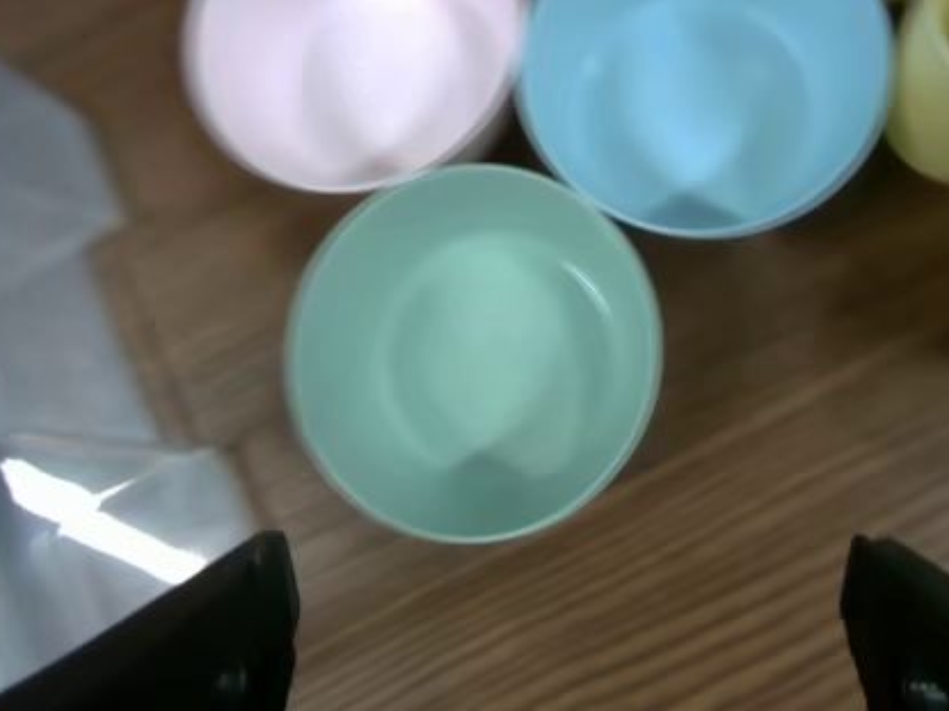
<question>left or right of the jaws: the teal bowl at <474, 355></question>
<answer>left</answer>
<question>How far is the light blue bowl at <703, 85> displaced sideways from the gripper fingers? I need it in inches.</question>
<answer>right 1.7</answer>
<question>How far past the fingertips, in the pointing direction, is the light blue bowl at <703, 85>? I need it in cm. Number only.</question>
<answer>22.4</answer>
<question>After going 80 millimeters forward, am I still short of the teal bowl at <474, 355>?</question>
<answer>Yes.</answer>
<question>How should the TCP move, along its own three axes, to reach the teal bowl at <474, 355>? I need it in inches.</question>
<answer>left 1.7, down 2.6 and forward 6.9</answer>
